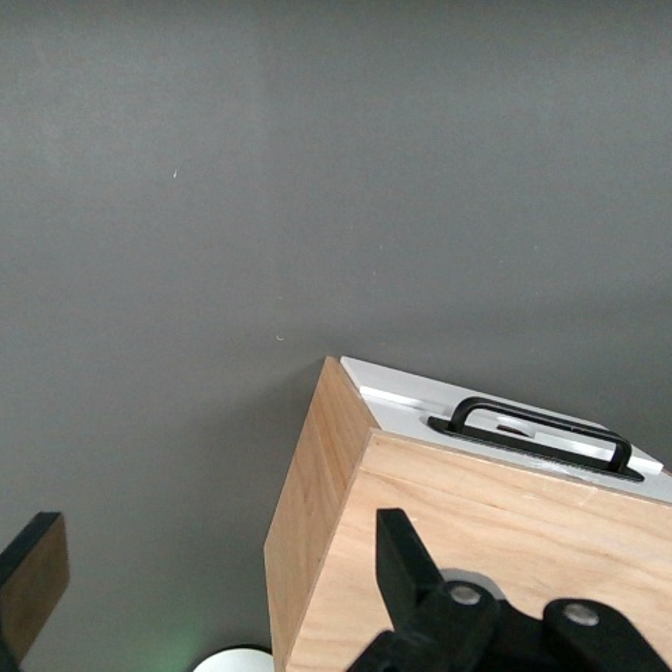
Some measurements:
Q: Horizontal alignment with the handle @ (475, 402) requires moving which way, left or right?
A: Right, I think.
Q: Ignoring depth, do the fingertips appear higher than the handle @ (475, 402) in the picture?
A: No.
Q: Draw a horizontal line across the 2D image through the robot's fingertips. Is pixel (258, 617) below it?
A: Yes.
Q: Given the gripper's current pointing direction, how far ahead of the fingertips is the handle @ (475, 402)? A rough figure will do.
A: It's 29 centimetres.
